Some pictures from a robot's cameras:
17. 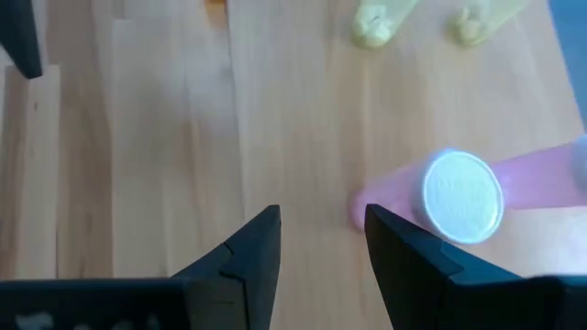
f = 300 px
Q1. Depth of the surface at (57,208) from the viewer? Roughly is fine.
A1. approx. 252 mm

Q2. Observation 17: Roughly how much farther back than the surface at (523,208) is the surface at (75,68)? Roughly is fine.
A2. approx. 144 mm

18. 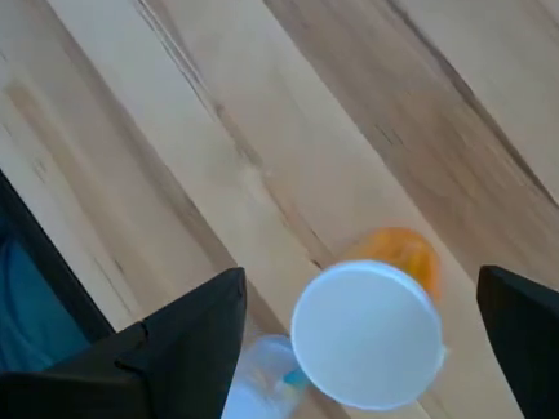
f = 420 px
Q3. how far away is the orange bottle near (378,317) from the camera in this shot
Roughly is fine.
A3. approx. 118 mm

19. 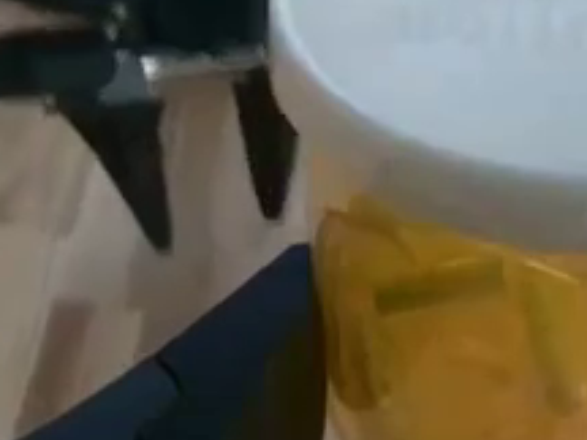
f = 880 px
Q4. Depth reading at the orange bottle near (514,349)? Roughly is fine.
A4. approx. 76 mm

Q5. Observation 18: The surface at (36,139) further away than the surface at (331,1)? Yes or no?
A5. yes

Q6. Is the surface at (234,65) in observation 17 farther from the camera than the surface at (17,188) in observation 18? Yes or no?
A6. no

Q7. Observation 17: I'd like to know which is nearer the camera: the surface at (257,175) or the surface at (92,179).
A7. the surface at (257,175)

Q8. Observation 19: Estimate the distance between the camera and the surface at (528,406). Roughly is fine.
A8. approx. 84 mm

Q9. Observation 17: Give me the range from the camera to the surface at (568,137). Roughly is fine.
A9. approx. 171 mm

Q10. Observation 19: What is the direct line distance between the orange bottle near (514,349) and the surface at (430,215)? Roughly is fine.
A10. approx. 19 mm

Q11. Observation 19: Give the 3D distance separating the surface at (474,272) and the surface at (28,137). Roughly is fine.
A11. approx. 474 mm

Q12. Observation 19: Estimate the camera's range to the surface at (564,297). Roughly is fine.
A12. approx. 69 mm

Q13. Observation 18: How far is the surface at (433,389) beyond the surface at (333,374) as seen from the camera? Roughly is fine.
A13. approx. 61 mm

